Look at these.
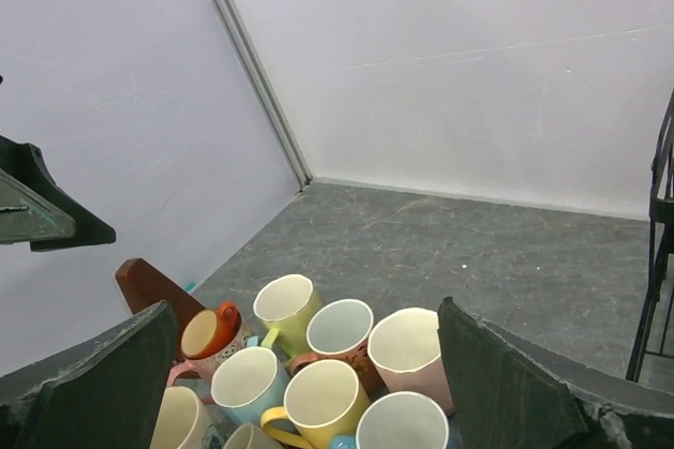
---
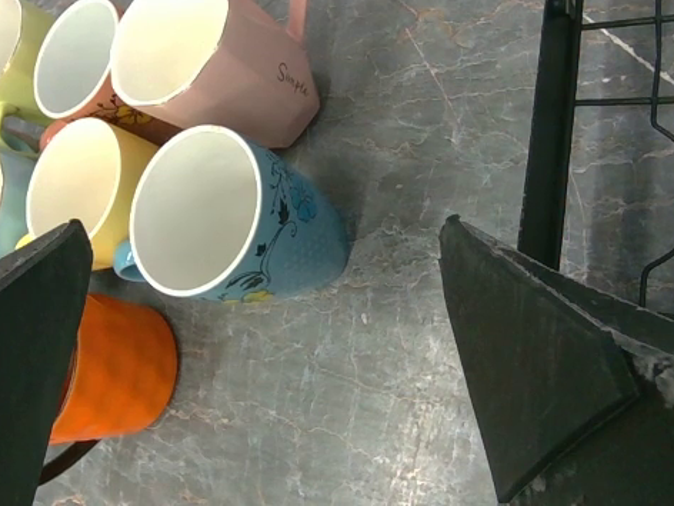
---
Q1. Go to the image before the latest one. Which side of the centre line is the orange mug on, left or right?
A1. left

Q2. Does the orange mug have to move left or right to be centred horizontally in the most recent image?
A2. right

